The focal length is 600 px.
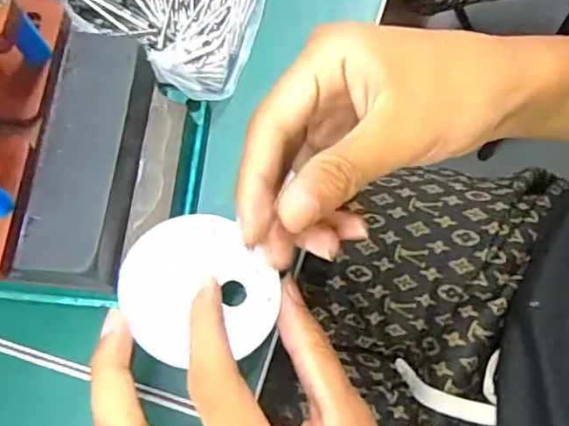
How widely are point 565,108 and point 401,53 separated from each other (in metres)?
0.098

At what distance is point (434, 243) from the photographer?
1.426ft

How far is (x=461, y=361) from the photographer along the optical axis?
38.5 cm

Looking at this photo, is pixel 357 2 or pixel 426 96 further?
pixel 357 2

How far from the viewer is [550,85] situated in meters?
0.246

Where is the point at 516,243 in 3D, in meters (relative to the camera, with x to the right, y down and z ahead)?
(0.165, 0.022, 0.419)

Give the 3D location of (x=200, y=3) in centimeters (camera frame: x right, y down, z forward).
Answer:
(-4.3, -10.9, 31.0)

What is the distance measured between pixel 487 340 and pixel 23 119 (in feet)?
0.994

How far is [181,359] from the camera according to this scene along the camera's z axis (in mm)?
229

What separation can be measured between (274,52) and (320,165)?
0.391ft

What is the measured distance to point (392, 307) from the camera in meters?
0.445

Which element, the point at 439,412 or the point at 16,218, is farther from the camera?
the point at 439,412

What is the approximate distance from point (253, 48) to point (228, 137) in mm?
49

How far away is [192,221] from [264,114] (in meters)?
0.060

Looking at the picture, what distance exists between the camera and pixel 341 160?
0.218m

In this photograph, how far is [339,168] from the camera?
21.8 centimetres

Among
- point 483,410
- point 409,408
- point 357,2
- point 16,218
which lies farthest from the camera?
point 409,408

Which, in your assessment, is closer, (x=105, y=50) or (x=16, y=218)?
(x=16, y=218)

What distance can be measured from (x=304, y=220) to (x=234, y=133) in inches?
4.28

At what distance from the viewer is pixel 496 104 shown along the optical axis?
23.1 cm

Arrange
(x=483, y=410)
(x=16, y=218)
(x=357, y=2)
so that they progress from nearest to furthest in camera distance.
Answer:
(x=16, y=218)
(x=357, y=2)
(x=483, y=410)

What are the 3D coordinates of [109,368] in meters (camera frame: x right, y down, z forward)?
(-0.060, 0.054, 0.211)

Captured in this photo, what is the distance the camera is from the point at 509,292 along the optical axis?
15.32 inches
